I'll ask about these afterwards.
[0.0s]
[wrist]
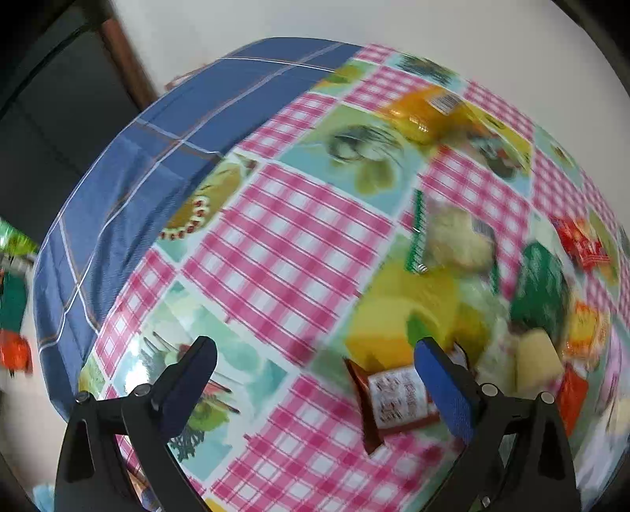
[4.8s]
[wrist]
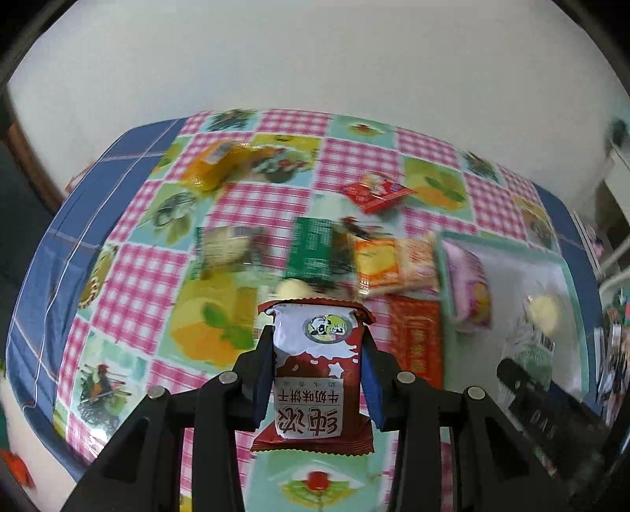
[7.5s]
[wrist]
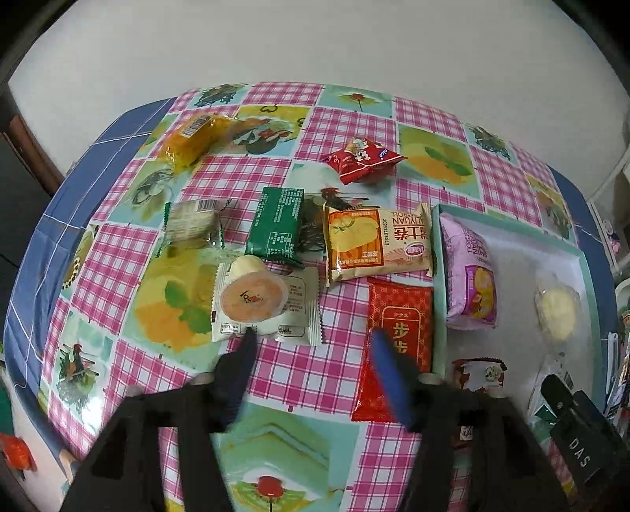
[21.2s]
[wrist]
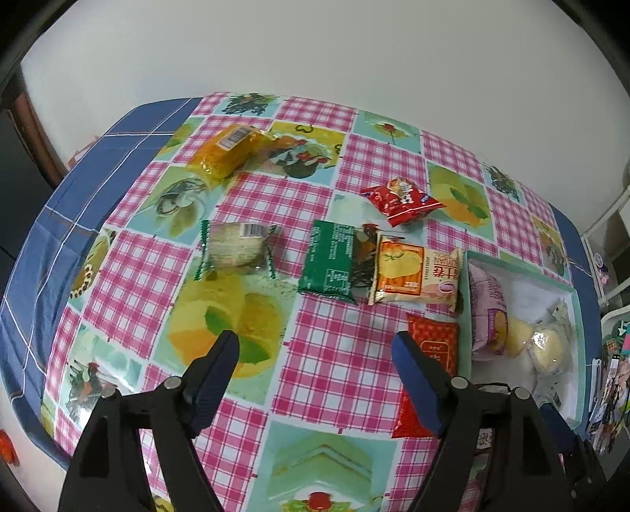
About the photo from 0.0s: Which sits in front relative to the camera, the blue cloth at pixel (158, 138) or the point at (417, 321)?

point at (417, 321)

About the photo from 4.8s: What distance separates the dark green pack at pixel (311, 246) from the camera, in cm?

23.4

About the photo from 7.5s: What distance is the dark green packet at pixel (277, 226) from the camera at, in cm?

19.5

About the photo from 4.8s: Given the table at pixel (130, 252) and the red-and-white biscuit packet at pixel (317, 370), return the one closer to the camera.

red-and-white biscuit packet

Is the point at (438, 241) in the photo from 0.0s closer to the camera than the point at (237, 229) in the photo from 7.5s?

Yes

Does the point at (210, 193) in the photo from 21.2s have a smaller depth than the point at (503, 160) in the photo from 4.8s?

Yes

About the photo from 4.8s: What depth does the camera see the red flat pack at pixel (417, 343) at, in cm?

20.5

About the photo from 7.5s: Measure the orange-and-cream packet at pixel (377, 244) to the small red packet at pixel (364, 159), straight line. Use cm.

9.3

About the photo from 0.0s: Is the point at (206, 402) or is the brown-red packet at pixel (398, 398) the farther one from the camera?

point at (206, 402)

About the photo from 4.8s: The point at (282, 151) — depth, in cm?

33.6

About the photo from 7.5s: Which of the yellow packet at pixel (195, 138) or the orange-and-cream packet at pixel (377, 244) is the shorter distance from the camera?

orange-and-cream packet

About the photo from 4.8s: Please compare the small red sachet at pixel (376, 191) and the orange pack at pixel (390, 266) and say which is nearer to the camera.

orange pack

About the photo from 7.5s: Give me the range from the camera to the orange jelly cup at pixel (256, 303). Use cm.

15.6

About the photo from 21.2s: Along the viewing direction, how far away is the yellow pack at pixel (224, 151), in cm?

24.3

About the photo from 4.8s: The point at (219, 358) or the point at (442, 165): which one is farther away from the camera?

point at (442, 165)

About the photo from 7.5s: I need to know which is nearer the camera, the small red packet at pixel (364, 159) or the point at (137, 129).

small red packet at pixel (364, 159)

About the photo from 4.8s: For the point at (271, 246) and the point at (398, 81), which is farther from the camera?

point at (398, 81)

